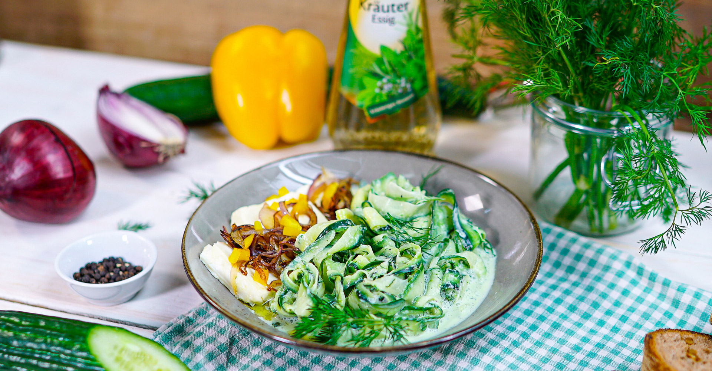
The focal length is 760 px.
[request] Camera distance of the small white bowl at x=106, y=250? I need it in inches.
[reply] 20.1
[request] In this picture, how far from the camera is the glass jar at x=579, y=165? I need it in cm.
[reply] 52.6
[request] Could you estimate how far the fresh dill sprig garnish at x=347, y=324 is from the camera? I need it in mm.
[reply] 424
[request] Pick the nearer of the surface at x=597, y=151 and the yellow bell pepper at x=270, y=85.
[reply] surface at x=597, y=151
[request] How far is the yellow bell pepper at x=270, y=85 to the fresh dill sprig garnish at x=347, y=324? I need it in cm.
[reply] 30.7
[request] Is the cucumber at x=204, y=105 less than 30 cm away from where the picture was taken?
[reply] nope
